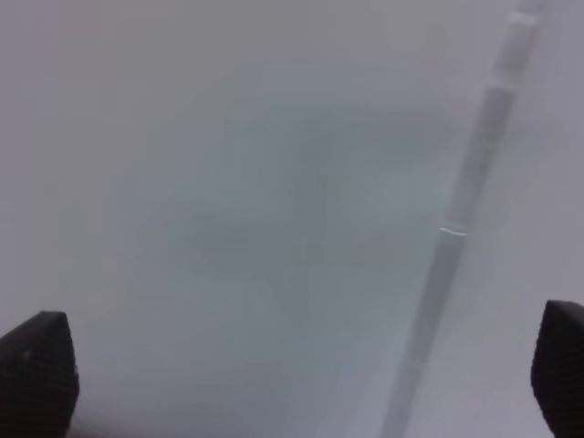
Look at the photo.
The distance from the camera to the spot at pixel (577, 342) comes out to 4.1in.
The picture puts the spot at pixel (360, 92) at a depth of 11.0in.
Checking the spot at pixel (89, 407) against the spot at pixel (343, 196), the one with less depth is the spot at pixel (343, 196).
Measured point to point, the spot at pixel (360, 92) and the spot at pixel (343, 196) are 2.1in apart.
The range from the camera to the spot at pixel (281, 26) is 11.0in.
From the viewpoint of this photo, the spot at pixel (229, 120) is 11.4in away.
